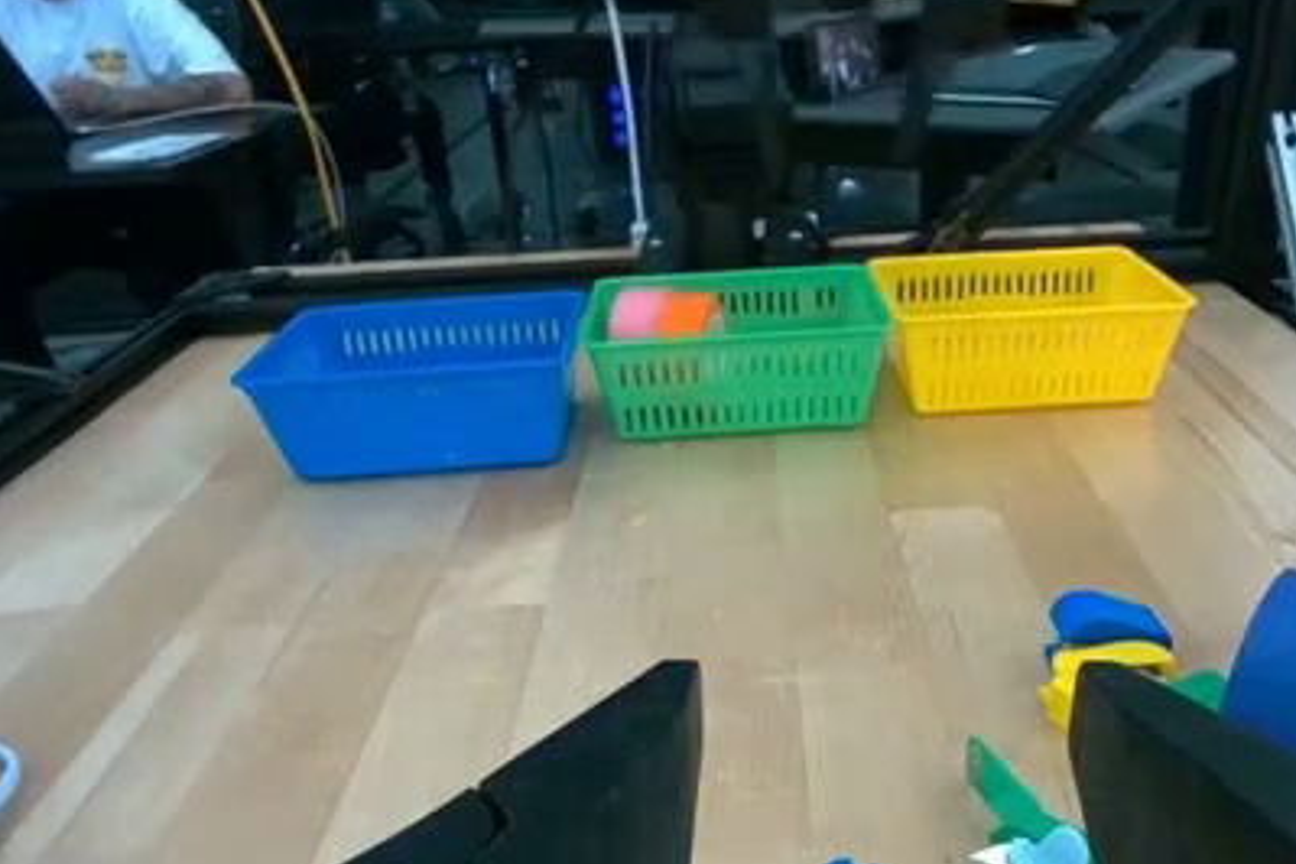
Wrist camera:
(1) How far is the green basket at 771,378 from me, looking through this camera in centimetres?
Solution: 50.7
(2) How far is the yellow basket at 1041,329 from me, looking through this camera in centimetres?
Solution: 51.7
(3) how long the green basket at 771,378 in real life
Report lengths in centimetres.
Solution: 13.8
